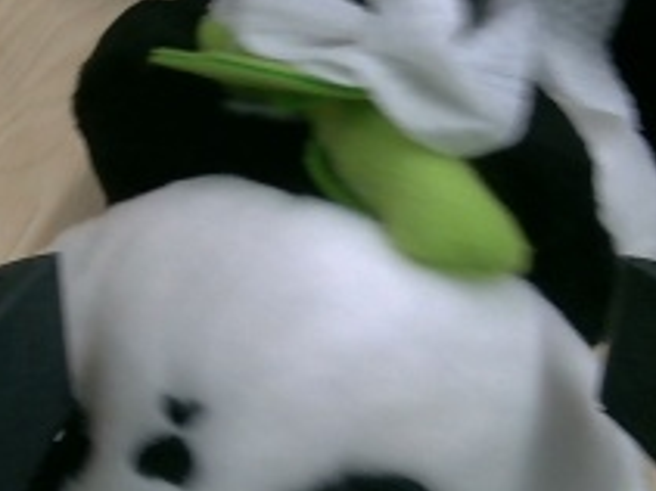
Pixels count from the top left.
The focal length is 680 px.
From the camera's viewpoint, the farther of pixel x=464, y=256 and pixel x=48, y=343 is pixel x=464, y=256.
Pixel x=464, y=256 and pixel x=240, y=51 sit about 2 inches from each other.
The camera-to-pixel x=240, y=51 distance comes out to 5 inches.
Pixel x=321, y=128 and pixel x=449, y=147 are 1 inch apart.
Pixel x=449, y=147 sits 5 inches from the camera.
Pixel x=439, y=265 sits 5 inches from the camera.
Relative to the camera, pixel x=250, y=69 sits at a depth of 5 inches.
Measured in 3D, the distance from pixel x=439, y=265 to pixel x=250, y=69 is 2 inches.
